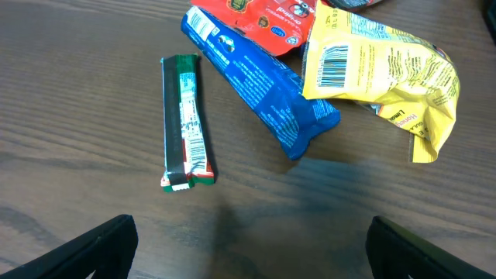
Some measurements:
If the photo were flipped upside down, which of the puffed yellow packet near (374,66) or the blue packet near (297,118) would end up nearer the top edge?
=> the blue packet
Which side of the puffed yellow packet near (374,66) is the inner side, facing the blue packet near (297,118), in the image, right or left?
=> left
If a detector's box slid from the blue packet near (297,118) onto the puffed yellow packet near (374,66) by mistake, did it slide left or right?
=> right
